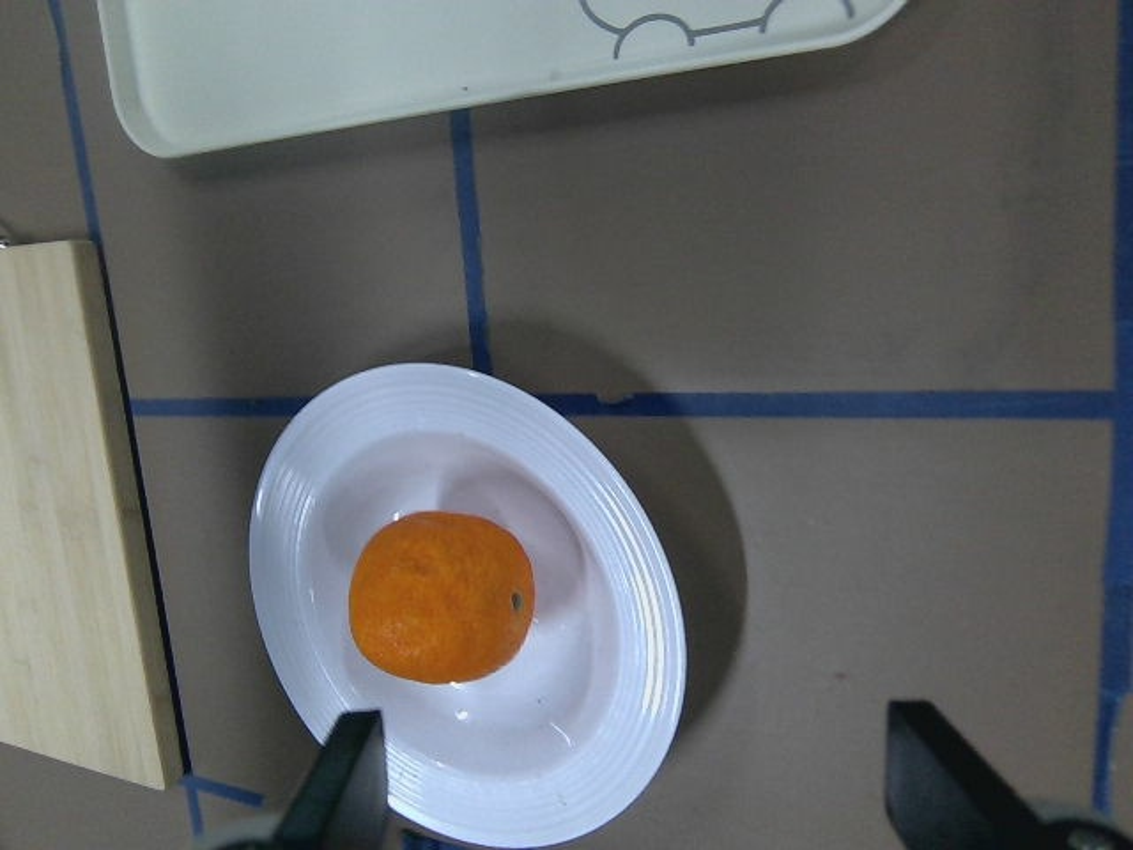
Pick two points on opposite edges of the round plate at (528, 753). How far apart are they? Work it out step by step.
Actual size ≈ 22.2 cm
Opposite edges: (288, 424), (647, 784)
Size in pixels = √((647 - 288)² + (784 - 424)²) = 508 px
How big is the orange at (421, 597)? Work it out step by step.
Actual size ≈ 7.5 cm
Opposite edges: (349, 597), (533, 597)
Size in pixels = 533 - 349 = 184 px
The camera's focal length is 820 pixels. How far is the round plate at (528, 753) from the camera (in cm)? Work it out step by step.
Depth = focal length · actual size / size in pixels = 820 · 22.2 / 508 = 35.8 cm
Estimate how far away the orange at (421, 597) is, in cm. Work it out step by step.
Depth = focal length · actual size / size in pixels = 820 · 7.5 / 184 = 33.4 cm
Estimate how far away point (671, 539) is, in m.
0.345
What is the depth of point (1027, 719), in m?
0.301
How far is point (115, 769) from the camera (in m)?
0.518
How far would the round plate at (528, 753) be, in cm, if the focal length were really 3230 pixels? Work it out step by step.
Depth = focal length · actual size / size in pixels = 3230 · 22.2 / 508 = 141.2 cm
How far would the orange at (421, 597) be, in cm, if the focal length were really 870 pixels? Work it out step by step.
Depth = focal length · actual size / size in pixels = 870 · 7.5 / 184 = 35.5 cm
